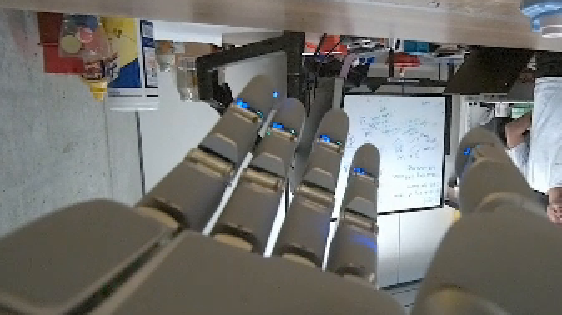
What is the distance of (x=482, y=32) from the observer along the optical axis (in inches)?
26.00

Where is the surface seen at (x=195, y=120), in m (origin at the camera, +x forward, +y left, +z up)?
(2.482, 0.488, 0.207)

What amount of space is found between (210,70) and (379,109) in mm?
1736

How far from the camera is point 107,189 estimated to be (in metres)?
1.638

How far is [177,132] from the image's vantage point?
2.461 meters

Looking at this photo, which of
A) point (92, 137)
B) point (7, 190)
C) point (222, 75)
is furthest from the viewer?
point (92, 137)

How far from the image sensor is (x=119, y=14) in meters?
0.692

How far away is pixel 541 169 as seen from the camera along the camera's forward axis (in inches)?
68.43

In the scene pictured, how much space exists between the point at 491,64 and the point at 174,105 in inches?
73.84

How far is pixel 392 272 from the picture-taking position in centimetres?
293.3

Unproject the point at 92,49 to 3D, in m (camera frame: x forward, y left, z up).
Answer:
(0.952, 0.399, 0.222)

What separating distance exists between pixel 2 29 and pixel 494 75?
1.151 m

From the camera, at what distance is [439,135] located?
101.31 inches

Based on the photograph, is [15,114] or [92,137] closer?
[15,114]

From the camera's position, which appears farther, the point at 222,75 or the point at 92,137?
the point at 92,137

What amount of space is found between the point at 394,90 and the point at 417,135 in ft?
1.166

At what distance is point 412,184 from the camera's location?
2.558 meters

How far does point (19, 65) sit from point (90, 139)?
53.0 centimetres

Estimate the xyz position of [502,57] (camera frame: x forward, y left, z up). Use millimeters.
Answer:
(1013, -675, 285)

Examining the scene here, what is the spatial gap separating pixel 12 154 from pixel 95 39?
0.271m

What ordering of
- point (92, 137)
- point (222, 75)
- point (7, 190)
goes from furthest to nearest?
point (92, 137) > point (222, 75) > point (7, 190)

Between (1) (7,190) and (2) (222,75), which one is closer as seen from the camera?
(1) (7,190)

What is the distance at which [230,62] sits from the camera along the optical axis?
89.7 cm
